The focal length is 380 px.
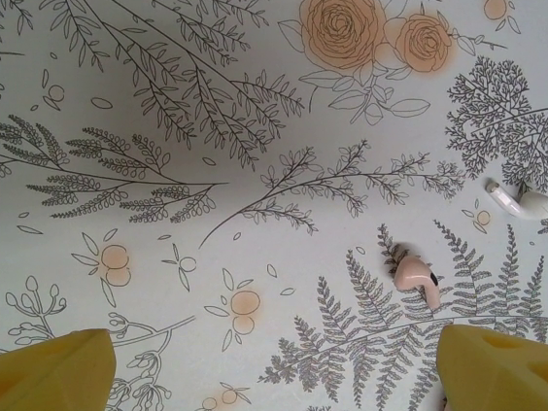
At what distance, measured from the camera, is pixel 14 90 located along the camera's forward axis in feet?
0.460

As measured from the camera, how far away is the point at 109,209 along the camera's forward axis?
151 millimetres

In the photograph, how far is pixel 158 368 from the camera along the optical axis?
16.0cm

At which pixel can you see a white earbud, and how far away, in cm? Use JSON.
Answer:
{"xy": [523, 202], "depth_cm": 19.1}

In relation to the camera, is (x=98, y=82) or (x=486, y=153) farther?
(x=486, y=153)

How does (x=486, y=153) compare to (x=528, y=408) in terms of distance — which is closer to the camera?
(x=528, y=408)

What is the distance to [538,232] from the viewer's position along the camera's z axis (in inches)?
7.82

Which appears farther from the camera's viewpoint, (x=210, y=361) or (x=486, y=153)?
(x=486, y=153)

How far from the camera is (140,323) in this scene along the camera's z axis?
15.7cm

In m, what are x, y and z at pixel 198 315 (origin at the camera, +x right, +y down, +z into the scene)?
(-0.032, 0.047, 0.162)

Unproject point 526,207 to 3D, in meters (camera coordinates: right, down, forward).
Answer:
(0.125, 0.001, 0.188)

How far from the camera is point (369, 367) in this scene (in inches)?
7.19

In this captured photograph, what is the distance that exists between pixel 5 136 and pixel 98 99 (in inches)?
1.46

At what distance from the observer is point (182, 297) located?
6.30 inches

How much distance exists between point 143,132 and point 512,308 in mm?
202

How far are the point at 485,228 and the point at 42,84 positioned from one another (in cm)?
21.0

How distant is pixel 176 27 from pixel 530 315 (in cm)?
22.5

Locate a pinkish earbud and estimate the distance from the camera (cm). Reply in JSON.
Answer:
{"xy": [416, 273], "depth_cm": 17.3}

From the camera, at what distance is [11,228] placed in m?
0.144
